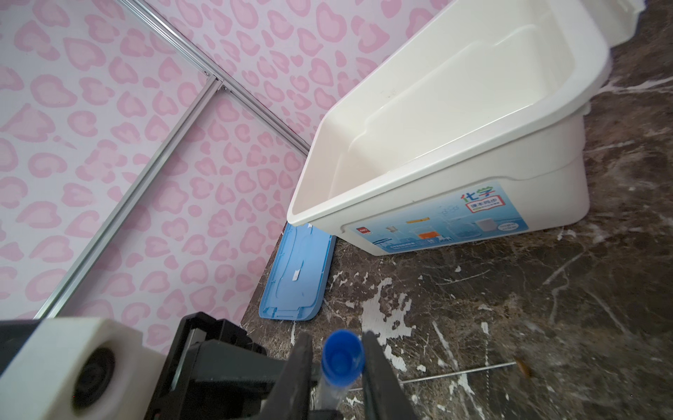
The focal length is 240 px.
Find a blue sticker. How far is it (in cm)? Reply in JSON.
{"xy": [475, 213], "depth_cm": 24.0}
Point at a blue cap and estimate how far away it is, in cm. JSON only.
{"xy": [342, 365], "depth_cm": 8.9}
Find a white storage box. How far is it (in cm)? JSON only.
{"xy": [445, 156], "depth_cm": 16.9}
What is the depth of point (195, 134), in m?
0.72
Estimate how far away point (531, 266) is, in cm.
24.6
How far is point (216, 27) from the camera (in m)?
0.62
